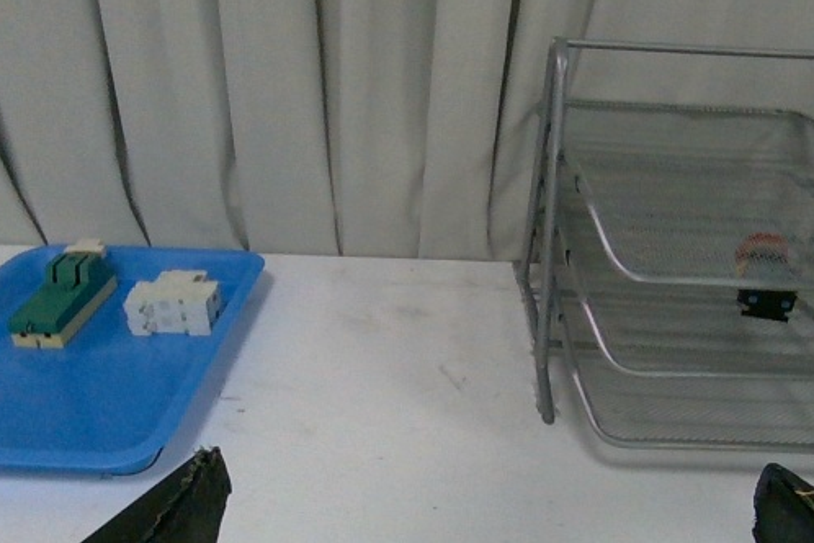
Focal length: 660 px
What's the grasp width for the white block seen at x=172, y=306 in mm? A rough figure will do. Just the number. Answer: 87
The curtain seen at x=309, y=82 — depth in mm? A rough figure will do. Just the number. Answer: 629
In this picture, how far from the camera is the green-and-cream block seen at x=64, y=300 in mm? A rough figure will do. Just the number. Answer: 612
